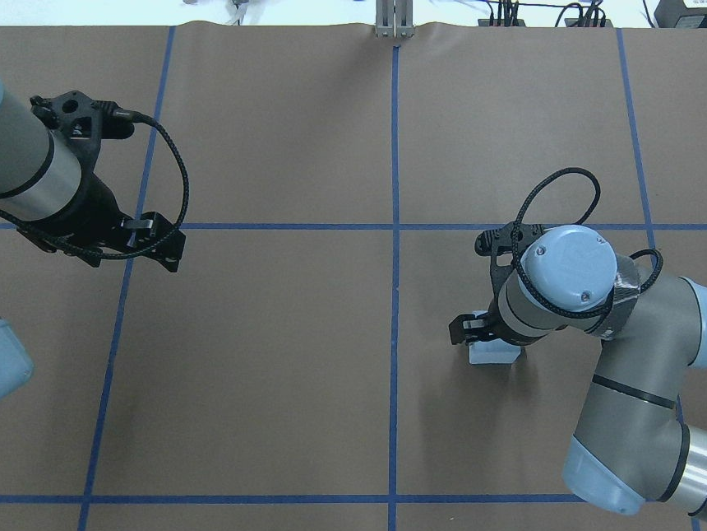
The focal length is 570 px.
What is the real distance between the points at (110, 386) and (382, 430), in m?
0.385
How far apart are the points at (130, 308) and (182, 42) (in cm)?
49.7
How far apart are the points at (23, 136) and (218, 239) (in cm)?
47.0
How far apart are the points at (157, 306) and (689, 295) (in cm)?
70.7
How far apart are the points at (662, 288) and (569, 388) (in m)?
0.333
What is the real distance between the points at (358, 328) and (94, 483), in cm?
40.6
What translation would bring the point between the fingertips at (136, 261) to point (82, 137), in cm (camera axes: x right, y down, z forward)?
2.1, -10.1, -14.4
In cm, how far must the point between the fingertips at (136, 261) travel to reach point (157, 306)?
20.9
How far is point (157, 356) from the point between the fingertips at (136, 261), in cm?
21.4
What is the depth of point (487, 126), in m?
0.972
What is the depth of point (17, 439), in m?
0.776
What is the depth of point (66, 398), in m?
0.795
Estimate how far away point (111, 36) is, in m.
1.029
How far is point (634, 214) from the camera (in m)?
0.906
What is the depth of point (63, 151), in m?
0.470
